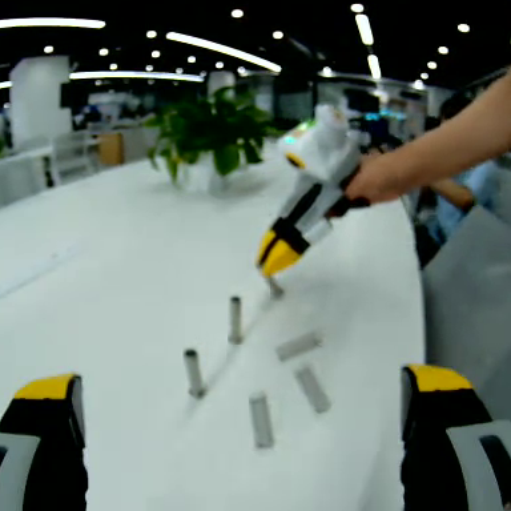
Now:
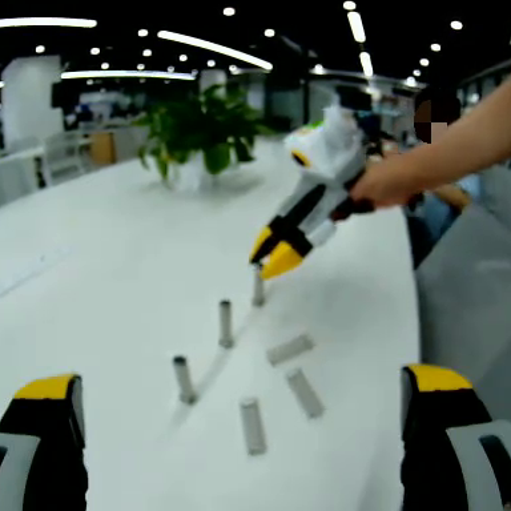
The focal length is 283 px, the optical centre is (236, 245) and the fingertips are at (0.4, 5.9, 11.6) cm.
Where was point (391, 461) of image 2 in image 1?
[392, 460]
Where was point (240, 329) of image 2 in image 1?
[249, 325]
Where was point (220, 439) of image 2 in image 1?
[228, 433]
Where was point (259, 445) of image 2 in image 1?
[267, 439]
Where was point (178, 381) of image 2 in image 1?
[189, 374]
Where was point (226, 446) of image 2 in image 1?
[234, 440]
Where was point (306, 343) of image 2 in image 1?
[314, 340]
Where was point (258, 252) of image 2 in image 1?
[265, 252]
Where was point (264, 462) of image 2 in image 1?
[271, 456]
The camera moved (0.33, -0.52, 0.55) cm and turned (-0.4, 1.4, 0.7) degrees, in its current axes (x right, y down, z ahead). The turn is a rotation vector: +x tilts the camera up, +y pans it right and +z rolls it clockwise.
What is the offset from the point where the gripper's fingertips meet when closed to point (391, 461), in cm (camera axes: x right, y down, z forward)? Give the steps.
Same point in image 1: (392, 460)
Lens distortion: too large to triangulate
Depth ≈ 15.6 cm
Right of the camera ≈ 12.9 cm
Down from the camera ≈ 17.9 cm
From the fingertips = (right, down, depth) - fingertips = (12.9, 17.9, 15.6) - (0.4, 5.9, 11.6) = (12.5, 12.0, 4.0) cm
Between the fingers? no
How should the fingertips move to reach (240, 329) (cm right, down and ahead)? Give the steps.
Same point in image 1: (249, 325)
Lens distortion: small
Corrected for the turn = (249, 325) rotated by (0.4, -1.4, -0.7) degrees = (243, 323)
Shift in y = 323 - 329 = -6 px, too small to triangulate
Depth ≈ 31.3 cm
Right of the camera ≈ 0.4 cm
Down from the camera ≈ 9.6 cm
From the fingertips = (right, down, depth) - fingertips = (0.4, 9.6, 31.3) - (0.4, 5.9, 11.6) = (0.0, 3.7, 19.7) cm
Between the fingers? no
